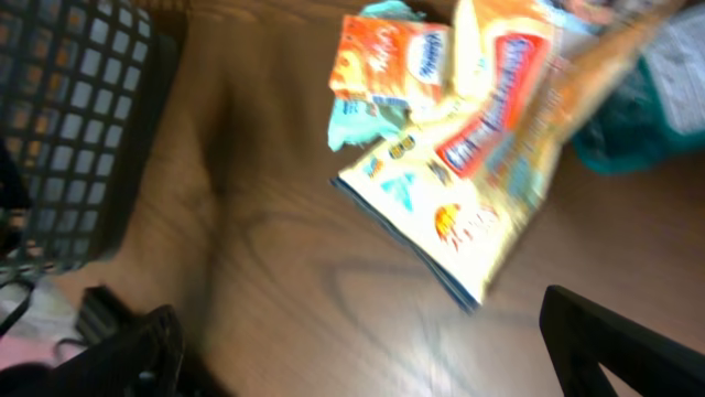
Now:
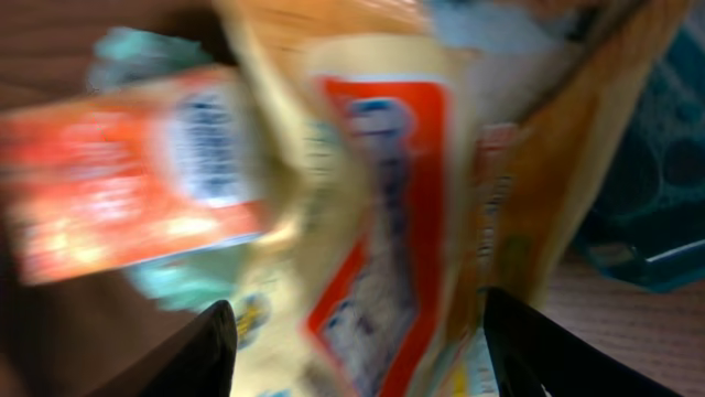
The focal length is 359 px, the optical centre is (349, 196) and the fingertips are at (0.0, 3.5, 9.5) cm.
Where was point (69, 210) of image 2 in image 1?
[362, 59]
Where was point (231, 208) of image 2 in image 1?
[429, 85]
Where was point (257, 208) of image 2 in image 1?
[436, 88]
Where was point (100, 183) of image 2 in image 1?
[380, 53]
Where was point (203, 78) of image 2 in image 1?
[436, 26]
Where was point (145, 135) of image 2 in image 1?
[406, 40]
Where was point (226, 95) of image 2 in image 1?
[443, 35]
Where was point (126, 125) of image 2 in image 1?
[399, 33]
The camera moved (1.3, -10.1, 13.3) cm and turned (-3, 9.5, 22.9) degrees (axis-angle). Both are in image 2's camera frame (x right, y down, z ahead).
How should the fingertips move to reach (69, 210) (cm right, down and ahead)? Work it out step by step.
Match in image 1: (362, 59)
Lens distortion: small
With the camera's turn undone = (362, 59) rotated by (3, -9.5, -22.9) degrees = (243, 52)
Parallax in x = 243 - 69 = 174 px
Pixels from centre = 243 - 349 = -106 px
Depth = (focal length × move right - pixels from centre × move ahead) / parallax = (359 × 1.3 - (-106) × 13.3) / 174 = (466.7 - (-1409.8)) / 174 = 1876.5 / 174 = 10.8 cm
Right of the camera = (x - centre x) × depth / focal length = (69 - 349) × 10.8 / 359 = -8.4 cm
Down from the camera = (y - centre y) × depth / focal length = (210 - 196) × 10.8 / 359 = 0.4 cm
Offset = (right, down, depth) - fingertips = (-8.4, 0.4, 10.8) - (0.0, 3.5, 9.5) = (-8.4, -3.1, 1.3) cm
Between the fingers? no
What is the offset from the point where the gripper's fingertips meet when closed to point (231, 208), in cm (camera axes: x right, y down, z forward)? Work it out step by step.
Match in image 1: (429, 85)
Lens distortion: small
With the camera's turn undone = (429, 85) rotated by (3, -9.5, -22.9) degrees = (318, 55)
Parallax in y = 55 - 208 = -153 px
Pixels from centre = 55 - 196 = -141 px
Depth = (focal length × move down - pixels from centre × move ahead) / parallax = (359 × (-10.1) - (-141) × 13.3) / (-153) = (-3625.9 - (-1875.3)) / (-153) = -1750.6 / (-153) = 11.4 cm
Right of the camera = (x - centre x) × depth / focal length = (231 - 349) × 11.4 / 359 = -3.7 cm
Down from the camera = (y - centre y) × depth / focal length = (208 - 196) × 11.4 / 359 = 0.4 cm
Offset = (right, down, depth) - fingertips = (-3.7, 0.4, 11.4) - (0.0, 3.5, 9.5) = (-3.7, -3.1, 1.9) cm
Between the fingers? no
